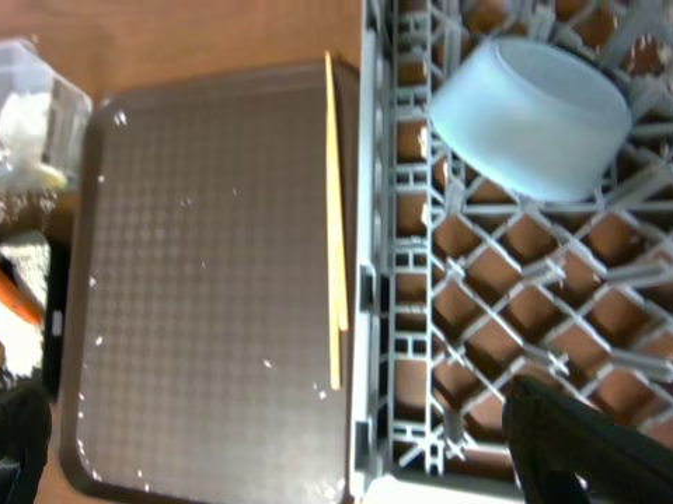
If the white bowl located at (532,118) slid sideways at a constant speed, which way, right or left, would get it out of the photo later? Return JSON.
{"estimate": "left"}
Facing the lens head-on, would the white bowl located at (532,118) be off to your left or right? Return JSON.
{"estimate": "left"}
Trimming one side off the image so that the brown tray located at (204,410) stays in, which side goes, the right or left? Return JSON.
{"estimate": "right"}
As a diptych made by cutting this image in two, which panel omits the part of the brown tray located at (204,410), left or right? Return JSON.
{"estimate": "right"}
